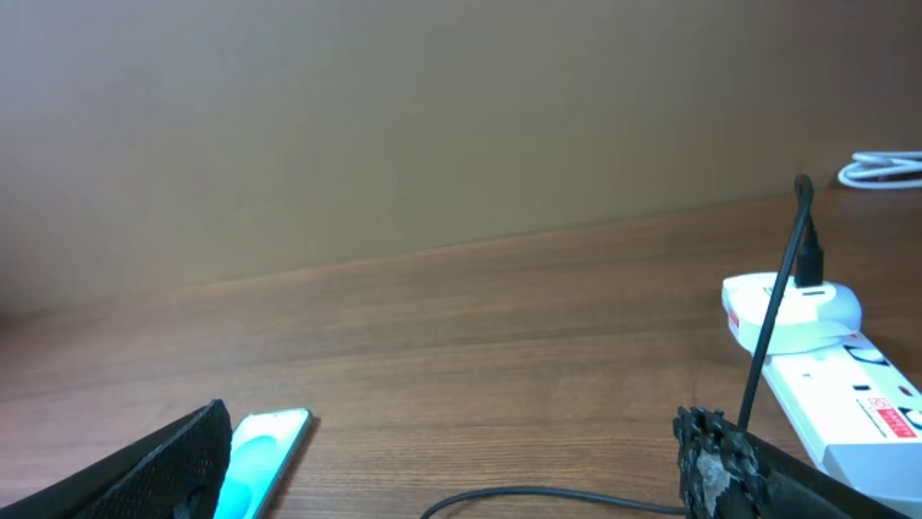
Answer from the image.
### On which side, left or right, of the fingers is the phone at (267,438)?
left

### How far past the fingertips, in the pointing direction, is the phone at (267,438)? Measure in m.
roughly 0.208 m

